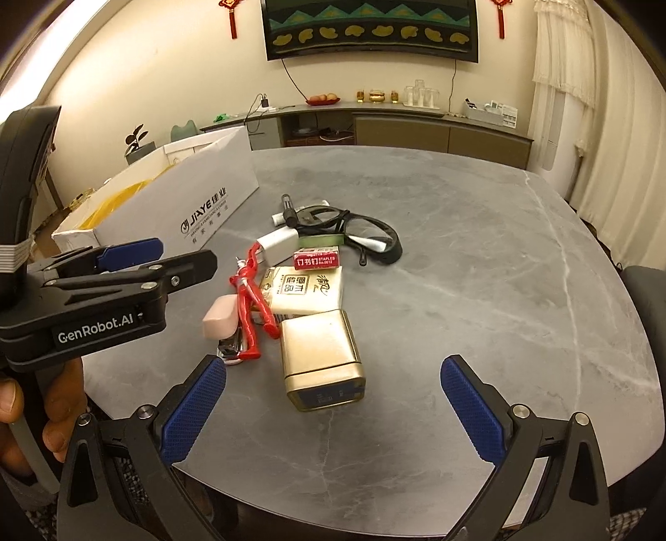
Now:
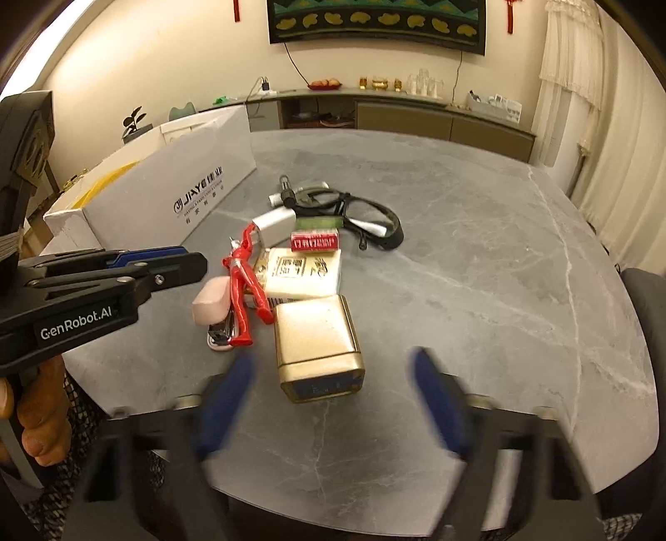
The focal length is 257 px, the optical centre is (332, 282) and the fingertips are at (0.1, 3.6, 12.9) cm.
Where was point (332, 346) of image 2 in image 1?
[334, 357]
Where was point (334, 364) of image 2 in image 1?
[336, 374]
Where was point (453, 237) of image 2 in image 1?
[450, 249]
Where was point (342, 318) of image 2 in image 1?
[343, 331]
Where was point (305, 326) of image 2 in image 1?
[308, 338]
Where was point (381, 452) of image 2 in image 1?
[383, 457]
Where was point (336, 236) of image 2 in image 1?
[336, 254]
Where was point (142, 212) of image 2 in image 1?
[151, 233]
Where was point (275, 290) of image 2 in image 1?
[281, 306]
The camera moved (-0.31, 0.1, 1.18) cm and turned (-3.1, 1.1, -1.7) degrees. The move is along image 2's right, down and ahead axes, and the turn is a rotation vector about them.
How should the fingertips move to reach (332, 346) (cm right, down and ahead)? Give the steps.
Match in image 1: (334, 357)
Lens distortion: small
Corrected for the turn = (334, 357) rotated by (3.1, -1.1, 1.7) degrees = (327, 342)
Disparity in x = 327 - 332 = -5 px, too small to triangulate
Estimated depth ≈ 13.6 cm
Right of the camera = (x - centre x) * depth / focal length = (332 - 332) * 13.6 / 257 = 0.0 cm
Down from the camera = (y - centre y) * depth / focal length = (346 - 282) * 13.6 / 257 = 3.4 cm
Offset = (right, down, depth) - fingertips = (0.0, 3.4, 13.6) - (0.1, 3.6, 12.9) = (-0.1, -0.2, 0.7) cm
Would closing now pinch that exact spot? maybe
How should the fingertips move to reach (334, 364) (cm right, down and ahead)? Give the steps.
Match in image 1: (336, 374)
Lens distortion: small
Corrected for the turn = (336, 374) rotated by (3.1, -1.1, 1.7) degrees = (329, 359)
Disparity in x = 329 - 334 = -5 px, too small to triangulate
Estimated depth ≈ 12.9 cm
Right of the camera ≈ 0.1 cm
Down from the camera ≈ 4.3 cm
Offset = (right, down, depth) - fingertips = (0.1, 4.3, 12.9) - (0.1, 3.6, 12.9) = (0.0, 0.7, 0.0) cm
Would closing now pinch that exact spot? yes
